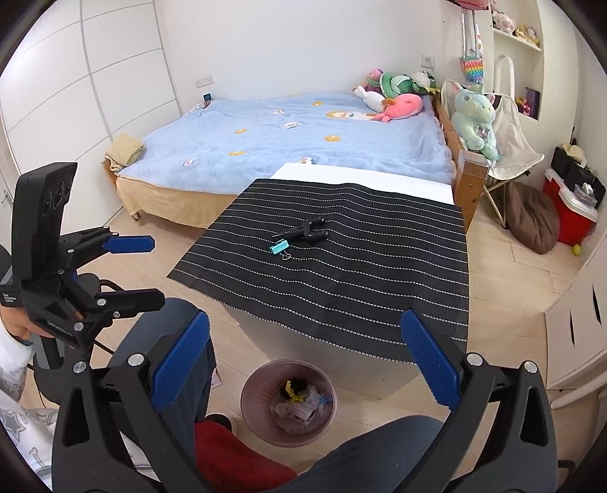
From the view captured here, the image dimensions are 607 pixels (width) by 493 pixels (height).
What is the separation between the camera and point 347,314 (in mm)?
255

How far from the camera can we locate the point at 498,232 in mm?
909

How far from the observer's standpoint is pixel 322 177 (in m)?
0.48

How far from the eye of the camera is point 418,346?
0.09 m

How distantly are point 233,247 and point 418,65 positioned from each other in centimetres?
152.3

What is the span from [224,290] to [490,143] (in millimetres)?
1216

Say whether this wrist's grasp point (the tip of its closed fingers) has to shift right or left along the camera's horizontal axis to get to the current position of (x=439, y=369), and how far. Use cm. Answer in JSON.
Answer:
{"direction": "right", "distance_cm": 4.9}

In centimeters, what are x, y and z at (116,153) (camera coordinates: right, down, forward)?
(-122.8, -60.7, 108.0)

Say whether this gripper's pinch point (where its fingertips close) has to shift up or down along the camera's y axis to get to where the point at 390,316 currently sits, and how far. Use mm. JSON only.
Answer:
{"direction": "down", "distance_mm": 43}

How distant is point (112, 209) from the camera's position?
156.5 cm

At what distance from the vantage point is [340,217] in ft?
1.21

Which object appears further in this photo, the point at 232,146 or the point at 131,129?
the point at 131,129

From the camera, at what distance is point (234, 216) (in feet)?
1.39

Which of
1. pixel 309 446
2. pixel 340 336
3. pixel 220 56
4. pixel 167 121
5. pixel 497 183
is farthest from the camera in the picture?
pixel 167 121

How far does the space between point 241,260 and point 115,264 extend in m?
1.35

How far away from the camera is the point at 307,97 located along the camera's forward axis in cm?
139.5

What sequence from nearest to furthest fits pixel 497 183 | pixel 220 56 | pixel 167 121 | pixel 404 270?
pixel 404 270
pixel 497 183
pixel 220 56
pixel 167 121

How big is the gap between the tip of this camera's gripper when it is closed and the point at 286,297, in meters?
0.15

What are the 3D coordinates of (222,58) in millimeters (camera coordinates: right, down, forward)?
(-684, -1588, 1410)

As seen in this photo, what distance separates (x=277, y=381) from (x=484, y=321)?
0.75 metres

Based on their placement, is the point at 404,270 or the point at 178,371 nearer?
the point at 178,371

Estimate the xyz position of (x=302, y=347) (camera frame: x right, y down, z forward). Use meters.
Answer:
(-0.001, 0.204, 0.436)

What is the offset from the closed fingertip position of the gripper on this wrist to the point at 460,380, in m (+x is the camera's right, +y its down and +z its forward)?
(0.052, 0.009, -0.074)

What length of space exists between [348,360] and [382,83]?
137.6 cm

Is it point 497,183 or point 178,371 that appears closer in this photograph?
point 178,371

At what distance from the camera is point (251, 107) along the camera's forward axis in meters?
1.48

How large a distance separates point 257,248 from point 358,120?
0.97 m
